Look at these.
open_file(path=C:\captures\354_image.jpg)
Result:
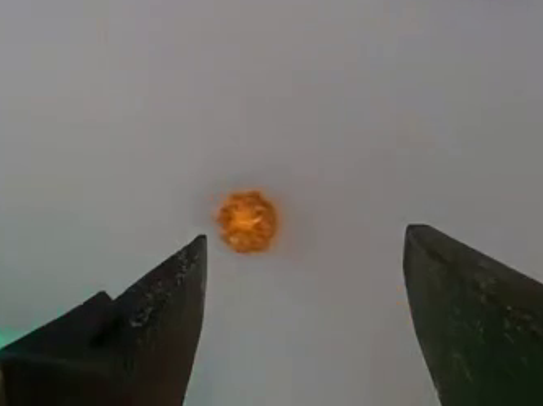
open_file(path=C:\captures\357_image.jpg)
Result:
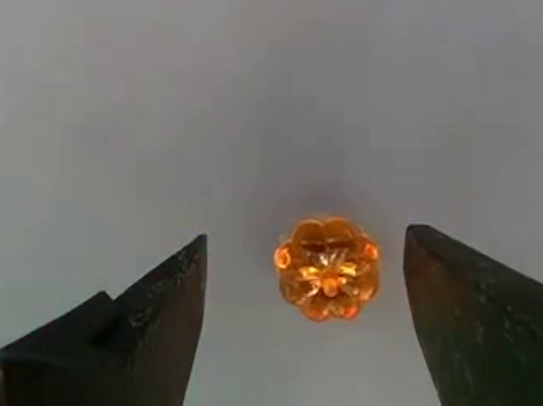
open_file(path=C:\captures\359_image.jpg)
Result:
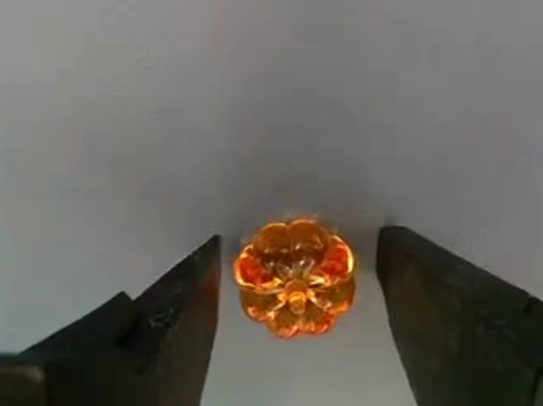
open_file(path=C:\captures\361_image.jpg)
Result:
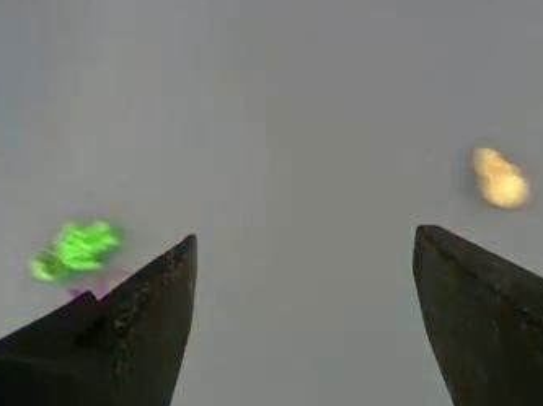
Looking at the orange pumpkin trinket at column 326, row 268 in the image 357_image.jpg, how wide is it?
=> 2.2 cm
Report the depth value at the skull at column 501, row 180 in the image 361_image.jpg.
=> 21.1 cm
